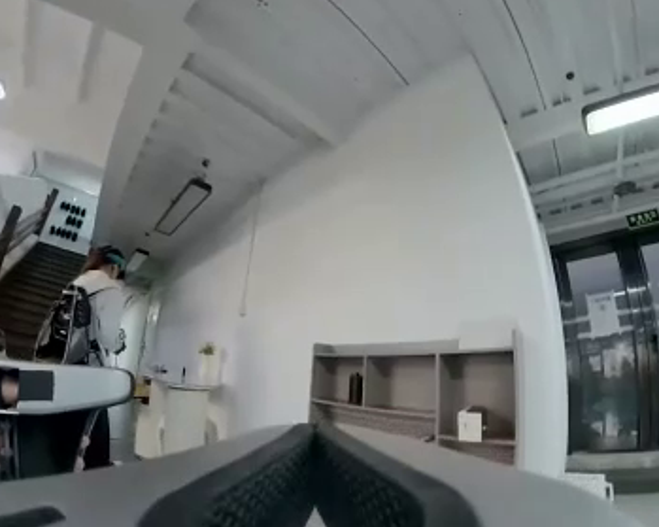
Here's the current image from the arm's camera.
The pack is less than 0.98 feet from camera, true? Reply YES or NO.
NO.
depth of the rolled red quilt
Not found.
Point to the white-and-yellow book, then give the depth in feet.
Not in this picture.
